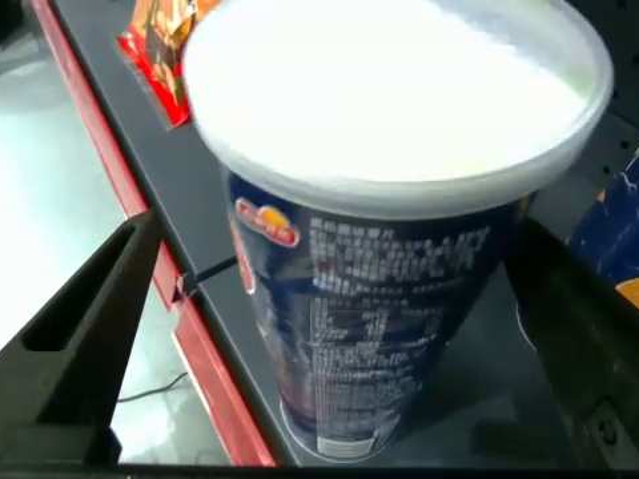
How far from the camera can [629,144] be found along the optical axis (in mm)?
310

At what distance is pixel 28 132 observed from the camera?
1.76m

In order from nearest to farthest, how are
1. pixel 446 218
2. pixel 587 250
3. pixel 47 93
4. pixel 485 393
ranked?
1. pixel 446 218
2. pixel 587 250
3. pixel 485 393
4. pixel 47 93

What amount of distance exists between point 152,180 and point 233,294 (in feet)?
0.43

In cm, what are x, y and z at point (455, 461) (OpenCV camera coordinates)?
(6.8, 11.1, 22.1)

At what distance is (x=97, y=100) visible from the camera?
1.399ft

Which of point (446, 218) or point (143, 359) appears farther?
point (143, 359)

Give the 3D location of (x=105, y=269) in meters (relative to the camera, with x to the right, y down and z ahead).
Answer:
(-0.048, 0.007, 0.094)

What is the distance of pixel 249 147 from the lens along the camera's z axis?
0.198ft

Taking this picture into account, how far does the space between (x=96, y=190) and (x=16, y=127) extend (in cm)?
64.2

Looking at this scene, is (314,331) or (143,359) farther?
(143,359)

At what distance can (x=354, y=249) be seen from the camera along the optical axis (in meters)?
0.07

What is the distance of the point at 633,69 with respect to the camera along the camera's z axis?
288 mm

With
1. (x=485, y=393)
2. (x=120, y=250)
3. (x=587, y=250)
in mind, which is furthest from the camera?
(x=485, y=393)

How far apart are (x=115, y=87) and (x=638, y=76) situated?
43.2 cm

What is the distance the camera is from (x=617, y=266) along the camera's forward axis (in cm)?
18.5

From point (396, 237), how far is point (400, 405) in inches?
4.15

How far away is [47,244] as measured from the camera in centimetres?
140.9

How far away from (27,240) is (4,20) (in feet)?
5.18

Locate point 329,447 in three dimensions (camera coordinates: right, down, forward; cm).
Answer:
(0.4, 9.5, 19.8)

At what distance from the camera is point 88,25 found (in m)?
0.50

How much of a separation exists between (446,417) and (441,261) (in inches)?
7.51

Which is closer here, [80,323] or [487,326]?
[80,323]
